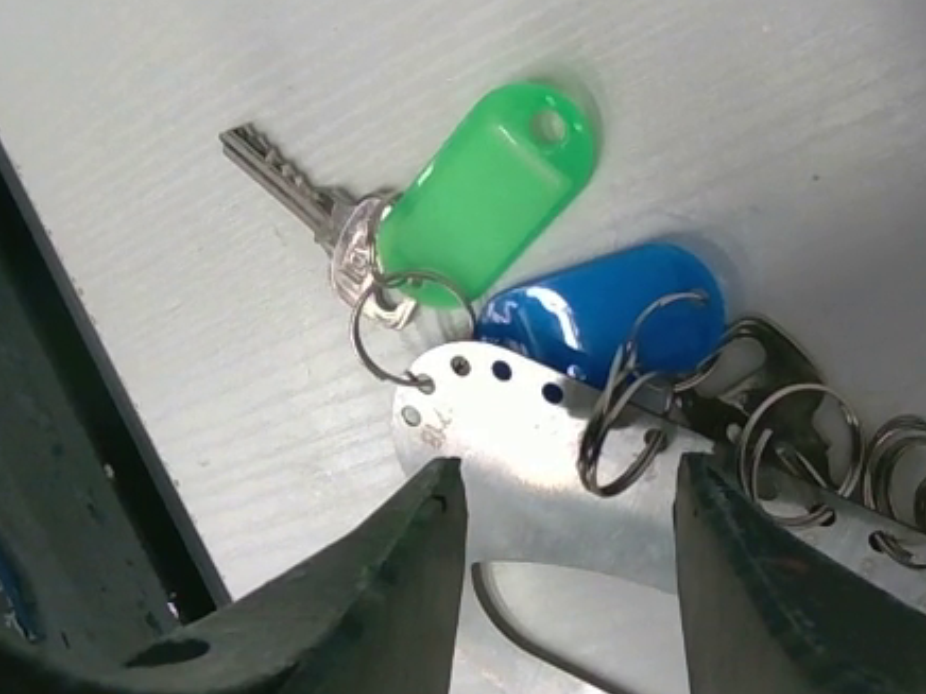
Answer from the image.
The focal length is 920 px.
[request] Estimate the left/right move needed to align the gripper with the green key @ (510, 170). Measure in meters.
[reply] Looks like 0.01m left.
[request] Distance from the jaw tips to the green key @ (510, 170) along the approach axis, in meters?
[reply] Roughly 0.04m ahead of the tips.
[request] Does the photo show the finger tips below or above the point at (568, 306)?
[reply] In the photo, the finger tips are below the point at (568, 306).
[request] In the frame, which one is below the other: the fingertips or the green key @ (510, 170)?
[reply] The fingertips appear below the green key @ (510, 170) in the frame.
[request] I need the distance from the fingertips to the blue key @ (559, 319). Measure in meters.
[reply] The gap is 0.03m.
